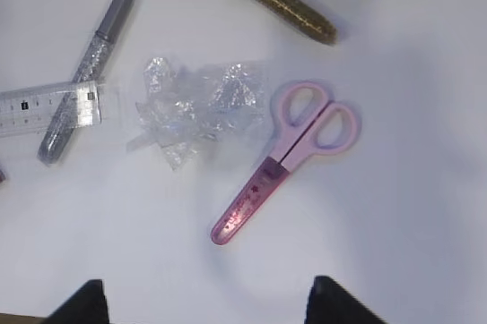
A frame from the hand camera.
1. how much sideways and how much vertical for the gripper to target the sheet at (189, 112)
Tell me briefly.
7 mm left and 2 mm up, then it's aligned.
2. How far should I advance the hand so its fingertips are level with the sheet at (189, 112)? Tell me briefly.
Estimated 200 mm.
